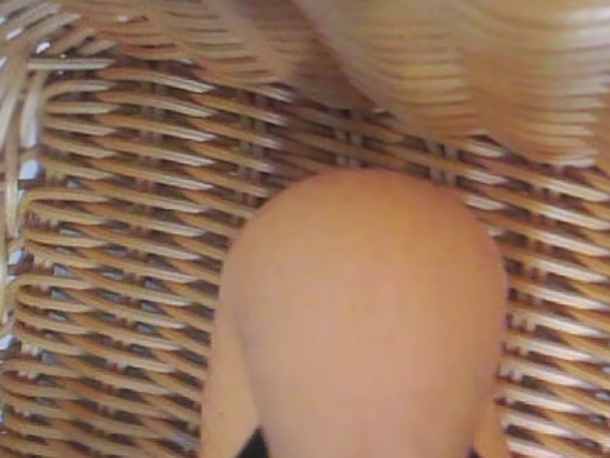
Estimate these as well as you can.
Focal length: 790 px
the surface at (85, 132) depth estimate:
7.5 inches.
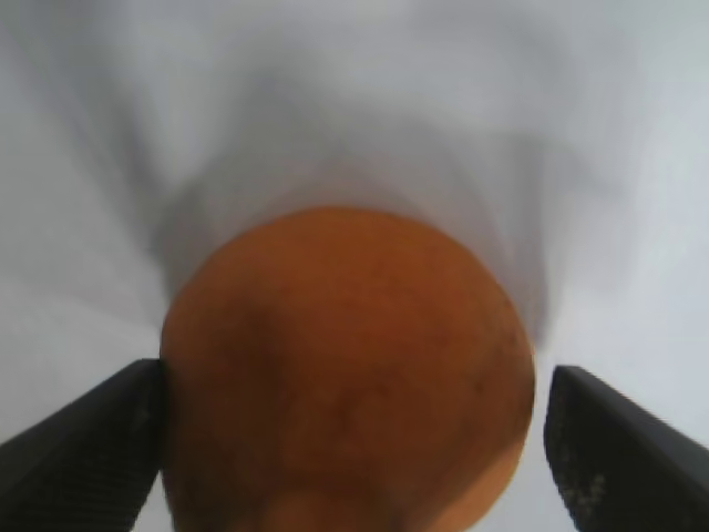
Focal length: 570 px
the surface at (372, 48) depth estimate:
4.8 inches.
